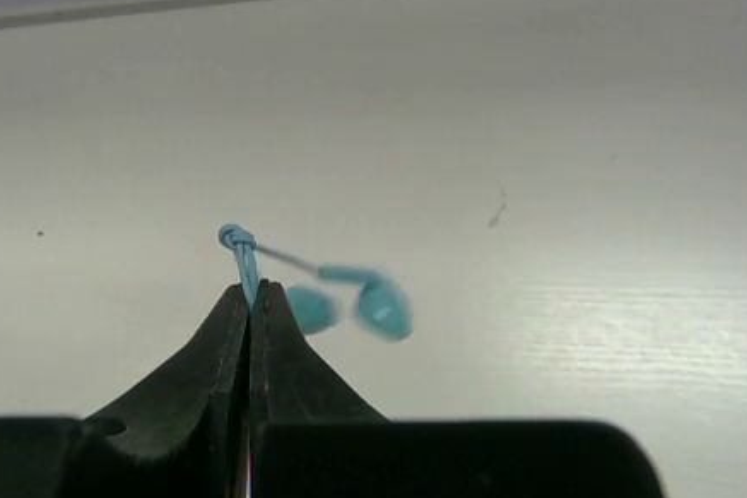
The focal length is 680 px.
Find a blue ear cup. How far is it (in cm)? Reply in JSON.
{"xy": [313, 308], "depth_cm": 44.7}
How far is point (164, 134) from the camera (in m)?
0.54
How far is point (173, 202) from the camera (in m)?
0.52
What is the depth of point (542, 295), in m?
0.40
